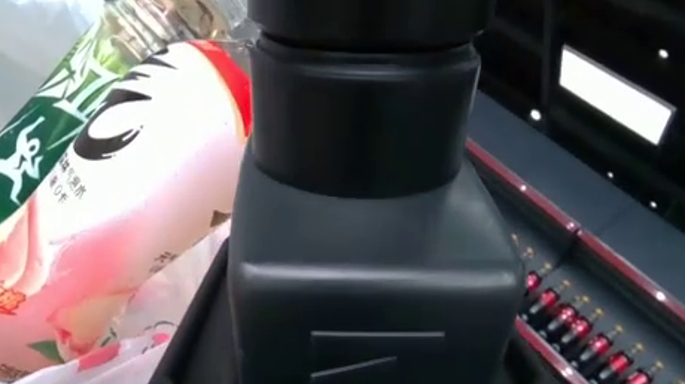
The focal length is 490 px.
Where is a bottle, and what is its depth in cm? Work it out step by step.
Location: (23, 299)
Endpoints: (48, 176), (151, 275)
Size in the image = sqrt((151 - 48)^2 + (275 - 176)^2) = 143 px
Physical size ≈ 5.3 cm
Depth = focal length * physical size / size in the image = 490 * 5.3 / 143 = 18.2 cm
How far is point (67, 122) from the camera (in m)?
0.25
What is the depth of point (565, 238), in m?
2.08
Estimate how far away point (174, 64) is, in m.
0.17
